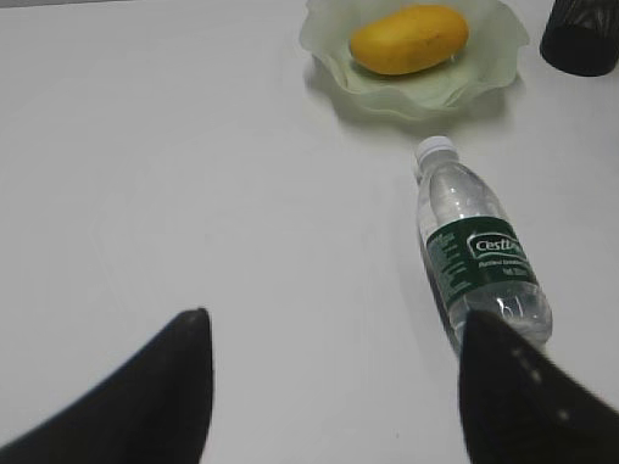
Compute the depth of the spot at (x=76, y=449) in camera coordinates.
[a] 7.4 cm
[b] 18.7 cm
[c] 11.8 cm
Answer: [a] 7.4 cm
90 cm — is the spot at (x=596, y=29) closer than that to the camera?
[a] Yes
[b] No
Answer: [a] Yes
I'd like the distance from the camera to the spot at (x=40, y=279).
[a] 147.1 cm
[b] 78.3 cm
[c] 41.7 cm
Answer: [c] 41.7 cm
Estimate depth: the spot at (x=208, y=303).
[a] 40.5 cm
[b] 76.3 cm
[c] 21.5 cm
Answer: [a] 40.5 cm
I'd like the distance from the camera to the spot at (x=318, y=284).
[a] 41.5 cm
[b] 77.4 cm
Answer: [a] 41.5 cm
Give me the depth of the spot at (x=284, y=336).
[a] 63.9 cm
[b] 38.9 cm
[c] 23.7 cm
[d] 104.9 cm
Answer: [b] 38.9 cm
Calculate the distance from the spot at (x=76, y=449) to the spot at (x=152, y=268).
[a] 20.7 cm
[b] 35.8 cm
Answer: [b] 35.8 cm
Work out how far the spot at (x=152, y=268) is from the camera's viewpoint.
[a] 42.3 cm
[b] 83.1 cm
Answer: [a] 42.3 cm
